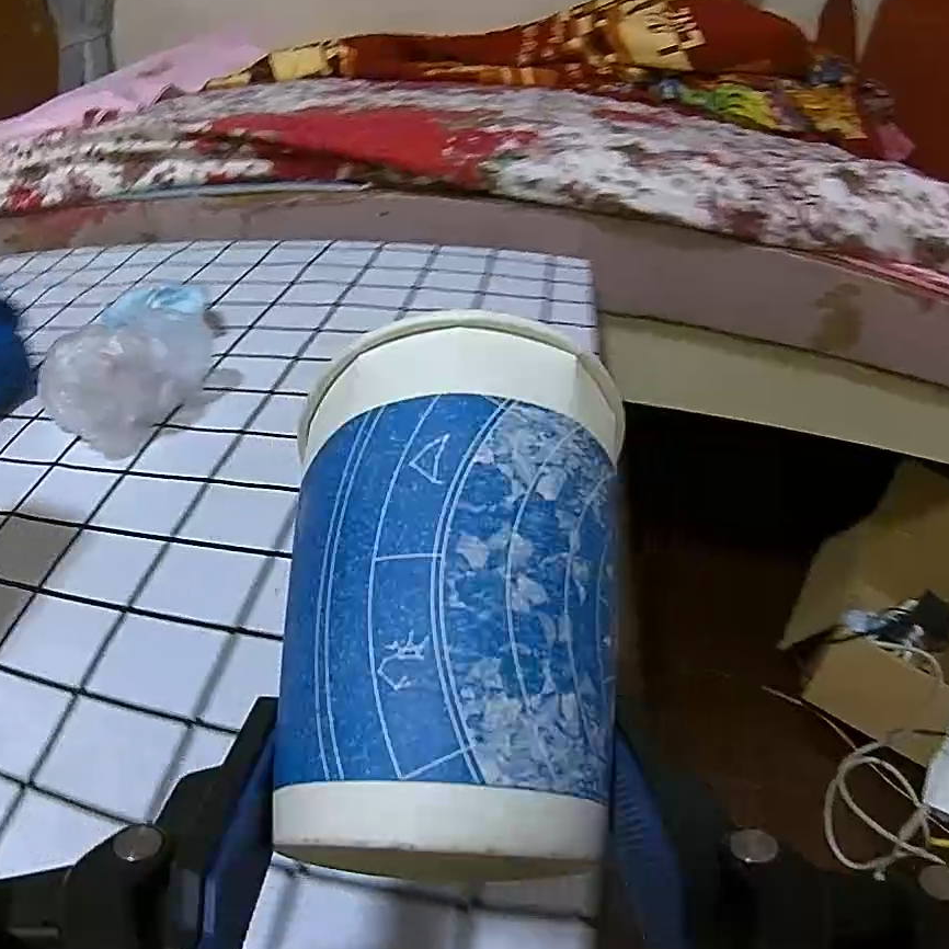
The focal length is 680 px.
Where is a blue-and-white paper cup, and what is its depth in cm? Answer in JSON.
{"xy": [447, 660], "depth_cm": 8.7}
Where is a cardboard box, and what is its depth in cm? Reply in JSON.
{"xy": [928, 536], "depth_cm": 73.8}
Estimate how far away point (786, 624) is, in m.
0.798
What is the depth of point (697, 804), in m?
0.083
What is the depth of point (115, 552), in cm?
24.9
